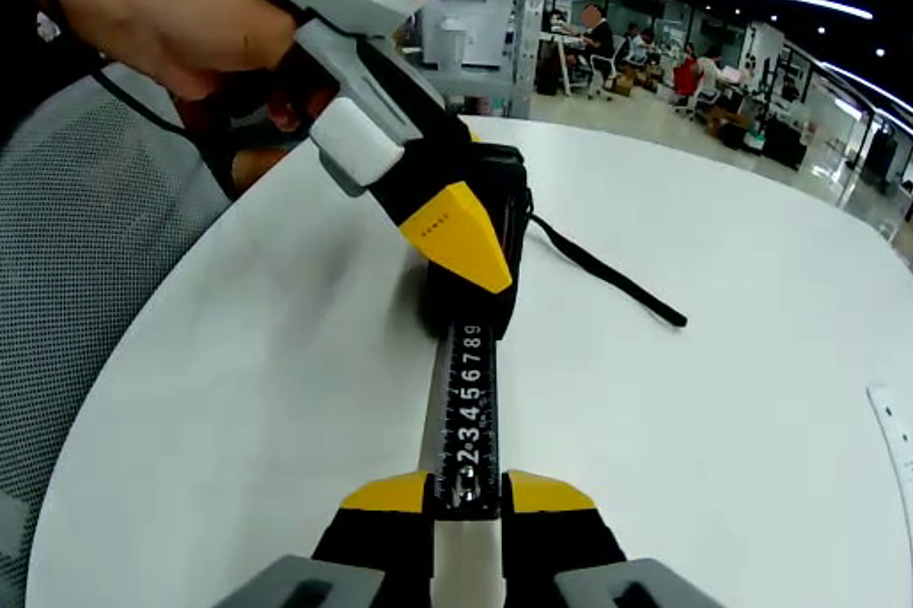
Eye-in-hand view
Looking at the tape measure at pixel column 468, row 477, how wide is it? About 0.021 m
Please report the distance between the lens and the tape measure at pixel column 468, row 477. About 0.116 m
